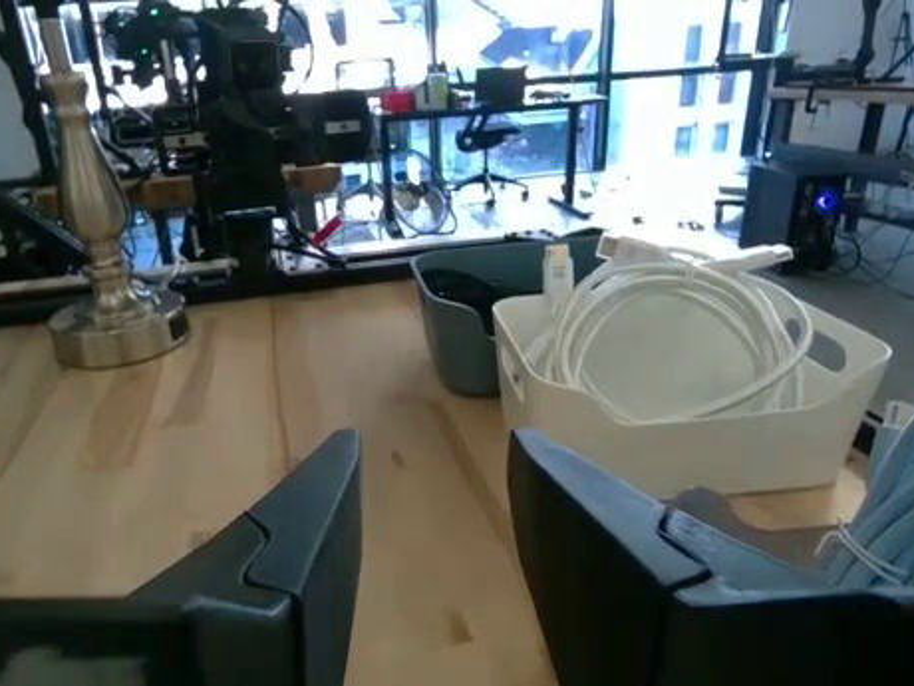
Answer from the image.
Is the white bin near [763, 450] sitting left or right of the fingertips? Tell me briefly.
Right, no doubt.

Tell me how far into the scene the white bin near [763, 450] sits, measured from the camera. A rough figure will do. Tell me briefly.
Looks like 339 mm.

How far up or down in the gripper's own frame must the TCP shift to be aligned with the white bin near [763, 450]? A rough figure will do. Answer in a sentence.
It's 110 mm down in the gripper's frame.

